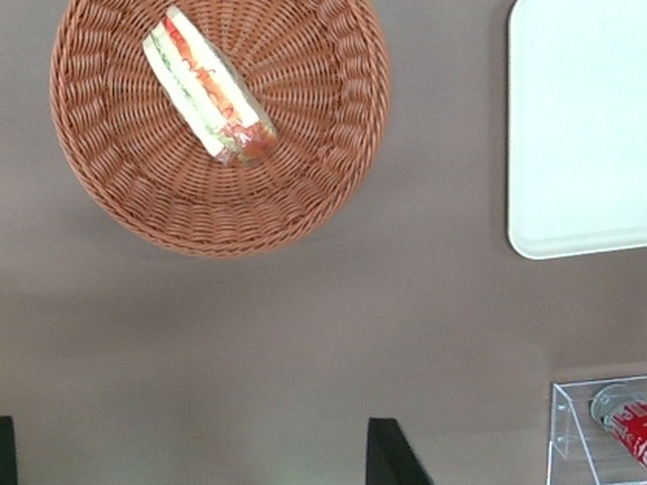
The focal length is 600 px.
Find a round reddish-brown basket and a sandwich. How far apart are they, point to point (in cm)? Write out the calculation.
Round reddish-brown basket: pixel (98, 167), depth ~ 55.0 cm
Sandwich: pixel (207, 88), depth ~ 46.9 cm
Difference across the image ~ 11.7 cm
Depth difference = 55.0 - 46.9 = 8.1 cm
Distance = sqrt(difference across the image**2 + depth difference**2) = sqrt(11.7**2 + 8.1**2) = 14.2 cm
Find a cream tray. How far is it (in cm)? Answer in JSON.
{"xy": [624, 104], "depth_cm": 56.9}
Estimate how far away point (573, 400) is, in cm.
66.7
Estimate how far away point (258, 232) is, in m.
0.565
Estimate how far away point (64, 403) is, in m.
0.673
